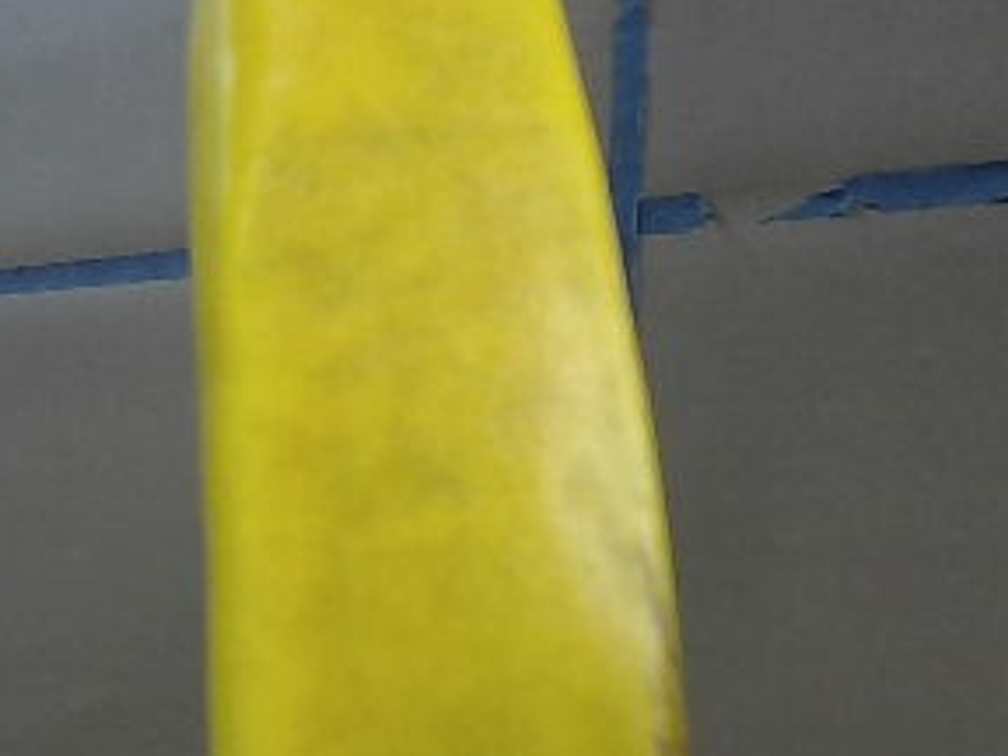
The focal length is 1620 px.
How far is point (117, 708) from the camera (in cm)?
51.8
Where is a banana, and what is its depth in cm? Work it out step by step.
Pixel: (449, 726)
Edges: (207, 491), (655, 471)
Span in pixels = √((655 − 207)² + (491 − 471)²) = 448 px
Physical span ≈ 3.3 cm
Depth = focal length × physical span ÷ span in pixels = 1620 × 3.3 ÷ 448 = 11.9 cm
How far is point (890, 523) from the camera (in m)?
0.37
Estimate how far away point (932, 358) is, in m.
0.37
